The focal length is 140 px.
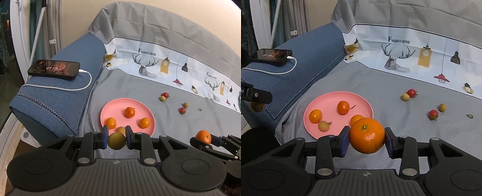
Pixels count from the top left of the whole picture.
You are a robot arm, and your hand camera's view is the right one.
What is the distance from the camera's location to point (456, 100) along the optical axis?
18.83 inches

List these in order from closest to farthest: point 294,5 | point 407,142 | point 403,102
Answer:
point 407,142 < point 403,102 < point 294,5

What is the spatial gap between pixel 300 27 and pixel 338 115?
0.891 m

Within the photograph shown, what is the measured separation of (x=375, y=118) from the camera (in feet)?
1.396

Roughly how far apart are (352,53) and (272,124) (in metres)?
0.550

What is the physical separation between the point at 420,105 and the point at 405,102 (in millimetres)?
54

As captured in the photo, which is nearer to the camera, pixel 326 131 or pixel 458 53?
pixel 326 131

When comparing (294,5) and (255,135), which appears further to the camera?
(294,5)

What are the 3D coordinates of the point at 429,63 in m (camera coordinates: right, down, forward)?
(0.339, -0.172, 0.652)

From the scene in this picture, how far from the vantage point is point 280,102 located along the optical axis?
0.377 meters

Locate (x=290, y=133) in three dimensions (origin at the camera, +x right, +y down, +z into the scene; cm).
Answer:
(-19.4, 9.6, 35.4)

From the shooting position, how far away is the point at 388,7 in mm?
623

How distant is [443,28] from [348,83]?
54.0 centimetres

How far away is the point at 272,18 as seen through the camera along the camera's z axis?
759 millimetres

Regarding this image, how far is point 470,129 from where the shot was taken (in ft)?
1.208

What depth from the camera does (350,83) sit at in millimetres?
552

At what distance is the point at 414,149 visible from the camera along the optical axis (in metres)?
0.078
